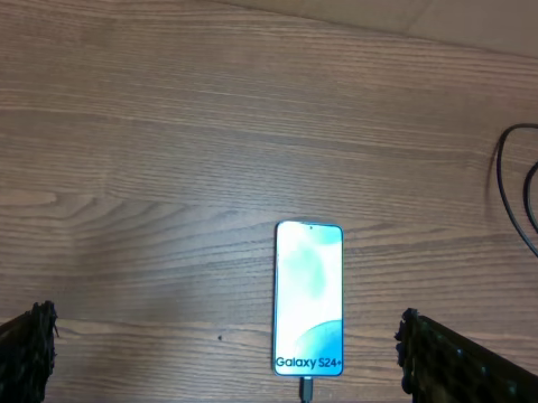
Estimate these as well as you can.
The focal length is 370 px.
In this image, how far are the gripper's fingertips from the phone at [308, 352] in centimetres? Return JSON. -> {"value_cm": 31.2}
